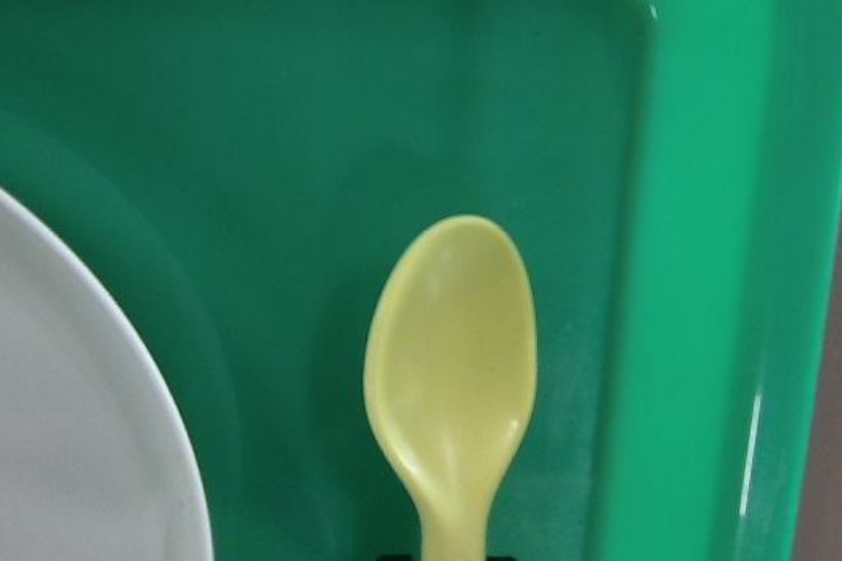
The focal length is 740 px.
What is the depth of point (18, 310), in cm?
14.1
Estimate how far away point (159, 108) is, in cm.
14.6
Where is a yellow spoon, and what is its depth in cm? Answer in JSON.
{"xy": [449, 377], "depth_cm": 14.6}
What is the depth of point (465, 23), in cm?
14.9
